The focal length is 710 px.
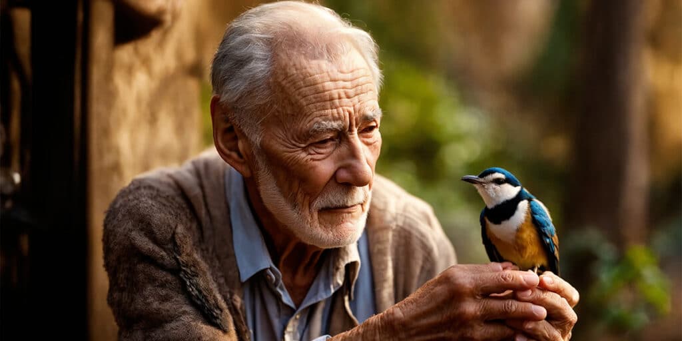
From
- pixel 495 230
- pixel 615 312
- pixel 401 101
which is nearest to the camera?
pixel 495 230

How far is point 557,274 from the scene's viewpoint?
2.47 meters

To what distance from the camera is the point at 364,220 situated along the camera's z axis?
8.55 ft

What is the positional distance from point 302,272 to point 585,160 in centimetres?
557

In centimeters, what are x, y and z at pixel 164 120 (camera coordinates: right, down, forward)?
(-96, -27, 383)

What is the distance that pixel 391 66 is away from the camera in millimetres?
10031

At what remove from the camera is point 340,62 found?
97.2 inches

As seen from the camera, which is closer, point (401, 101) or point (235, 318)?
point (235, 318)

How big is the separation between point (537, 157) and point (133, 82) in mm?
8325

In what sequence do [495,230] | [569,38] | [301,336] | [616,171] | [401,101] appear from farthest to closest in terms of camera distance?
[569,38] > [401,101] > [616,171] > [301,336] > [495,230]

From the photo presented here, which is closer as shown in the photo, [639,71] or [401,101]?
[639,71]

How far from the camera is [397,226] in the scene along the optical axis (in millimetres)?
2912

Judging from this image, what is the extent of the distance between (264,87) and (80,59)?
1.19 metres

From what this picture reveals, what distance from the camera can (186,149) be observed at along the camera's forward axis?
13.3ft

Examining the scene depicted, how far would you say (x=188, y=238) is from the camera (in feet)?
8.54

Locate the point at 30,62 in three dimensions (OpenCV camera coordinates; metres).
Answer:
(-1.43, -0.50, 3.27)

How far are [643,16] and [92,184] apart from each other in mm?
6319

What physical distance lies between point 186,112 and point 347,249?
167cm

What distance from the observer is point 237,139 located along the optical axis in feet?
8.73

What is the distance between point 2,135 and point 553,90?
9332 mm

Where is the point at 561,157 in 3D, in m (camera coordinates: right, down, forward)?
(3.39, -0.20, 10.89)

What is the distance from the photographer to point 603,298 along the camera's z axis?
597 centimetres
